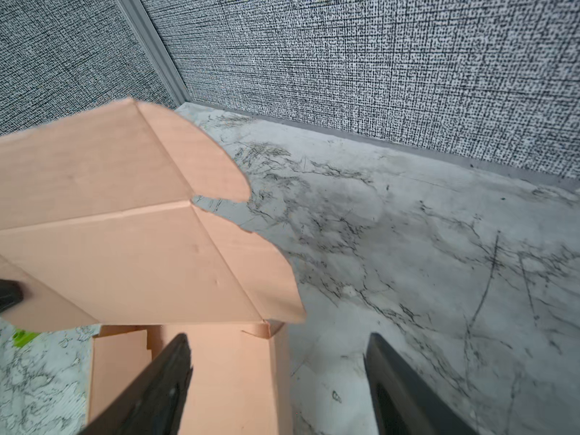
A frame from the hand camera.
Can you measure the lid at (111, 256) to point (215, 99)?
Options: 33.3 centimetres | 18.7 centimetres | 59.4 centimetres
59.4 centimetres
Between the lid at (111, 256) and point (467, 35), what's closest to the camera?
Options: point (467, 35) | the lid at (111, 256)
the lid at (111, 256)
Give me the range from the camera to point (55, 210).
Options: 11.1 centimetres | 3.4 centimetres | 6.1 centimetres | 1.8 centimetres
11.1 centimetres
What is the Euclidean distance between point (298, 224) and point (564, 63)?
Options: 29.5 centimetres | 42.3 centimetres
29.5 centimetres
Between point (564, 63) and point (86, 189), what's closest to the camera?
Options: point (86, 189) | point (564, 63)
point (86, 189)
If I'm looking through this camera, how far away is point (298, 224)?
Options: 31.7 centimetres | 15.1 centimetres | 66.2 centimetres | 138.5 centimetres
31.7 centimetres
How far apart are point (373, 94) and point (55, 210) in real space, point to point?
Options: 55.4 centimetres | 18.3 centimetres | 38.3 centimetres | 26.5 centimetres
38.3 centimetres
Which object lies further away from the lens, point (215, 99) or point (373, 94)?
Options: point (373, 94) | point (215, 99)
point (215, 99)
